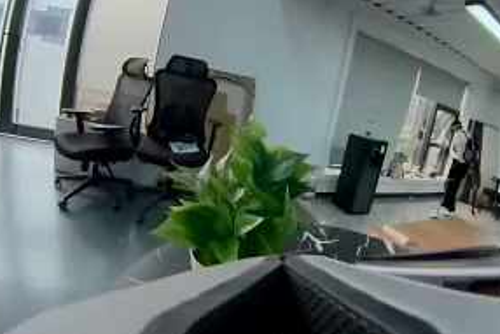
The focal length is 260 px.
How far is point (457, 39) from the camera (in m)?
3.776
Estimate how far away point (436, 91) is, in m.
4.685
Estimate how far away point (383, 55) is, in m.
3.964
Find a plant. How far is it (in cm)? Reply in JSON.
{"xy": [238, 212], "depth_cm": 36.0}
